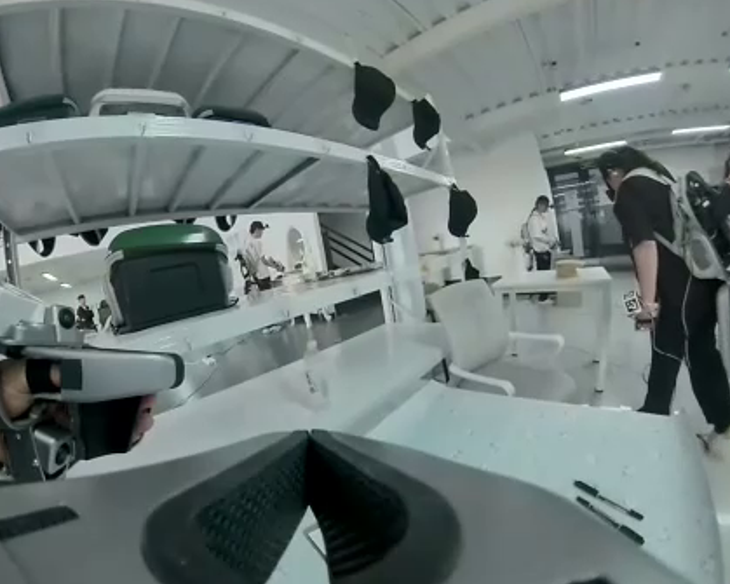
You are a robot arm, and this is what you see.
depth excess of the spot at pixel (467, 269) over the spot at pixel (403, 431):
853 millimetres.
the spot at pixel (403, 431) → the spot at pixel (467, 269) length:
1080 millimetres.
the spot at pixel (495, 300) or the spot at pixel (199, 135) farther away:
The spot at pixel (495, 300).
